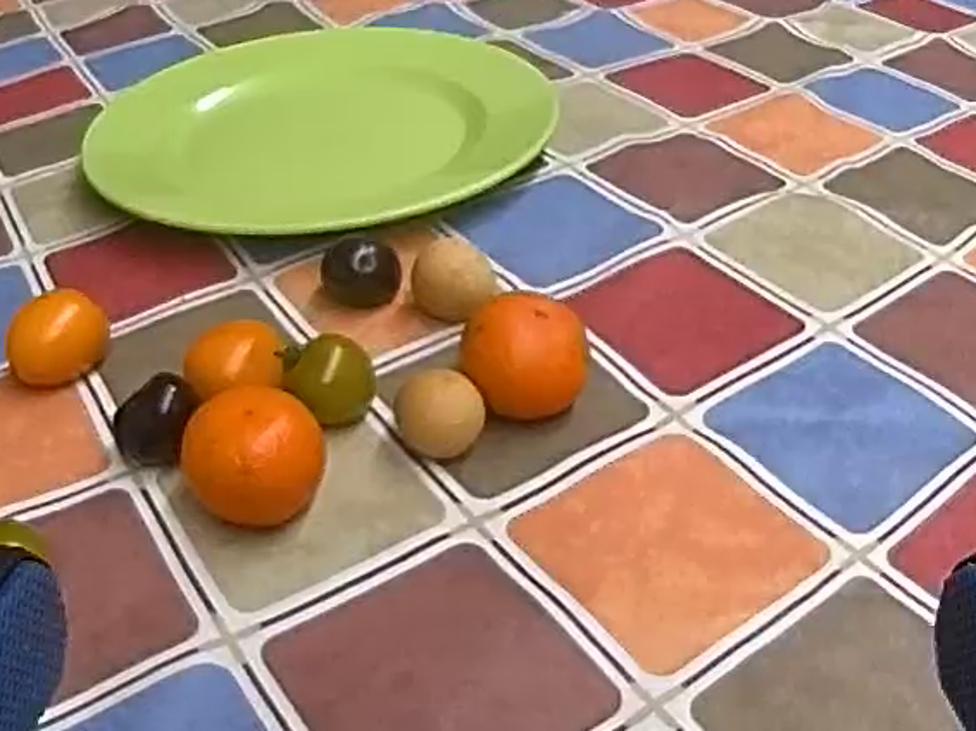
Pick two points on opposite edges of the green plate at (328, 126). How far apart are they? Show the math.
True size: about 21.9 cm
Edge pixels: (81, 164), (556, 99)
Apparent size = sqrt((556 - 81)^2 + (164 - 99)^2) = 479 px
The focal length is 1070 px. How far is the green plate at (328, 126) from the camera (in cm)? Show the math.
Depth = focal length * true size / apparent size = 1070 * 21.9 / 479 = 48.9 cm
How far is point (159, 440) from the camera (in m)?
0.30
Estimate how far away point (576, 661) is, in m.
0.25
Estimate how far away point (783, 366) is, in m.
0.35
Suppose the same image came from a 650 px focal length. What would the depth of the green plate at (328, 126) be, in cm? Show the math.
Depth = focal length * true size / apparent size = 650 * 21.9 / 479 = 29.7 cm
